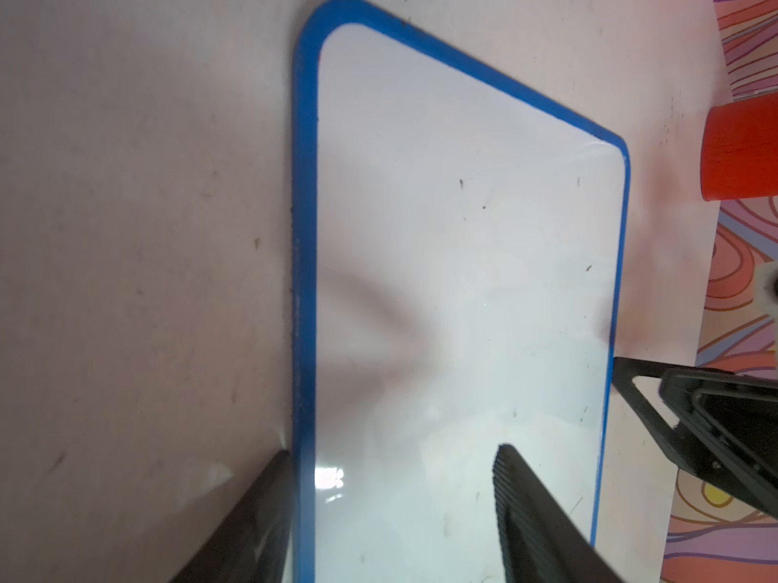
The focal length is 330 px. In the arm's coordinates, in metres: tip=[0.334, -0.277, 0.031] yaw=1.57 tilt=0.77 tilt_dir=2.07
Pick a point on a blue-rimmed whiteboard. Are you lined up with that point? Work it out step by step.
Blue-rimmed whiteboard: at (462, 189)
Where the gripper would land if lowered vertically: (348, 443)
Gap right in the picture ≈ 0.051 m
Gap up in the picture ≈ 0.081 m
Picture right, in the arm's axes = (cos(yaw), sin(yaw)) = (cos(1.57), sin(1.57)) = (0.001, 1.000)
Picture up, in the arm's axes = (-sin(yaw), cos(yaw)) = (-1.000, 0.001)
Move = gap right * picture right + gap up * picture up = 0.051 * (0.001, 1.000) + 0.081 * (-1.000, 0.001) = (-0.081, 0.051) m
Goal = tip + move = (0.334, -0.277) + (-0.081, 0.051) = (0.253, -0.226) m
Distance to move = sqrt((-0.081)^2 + 0.051^2) = 0.096 m
Lined up (within 0.02 m)? 0.096 >= 0.02, so no
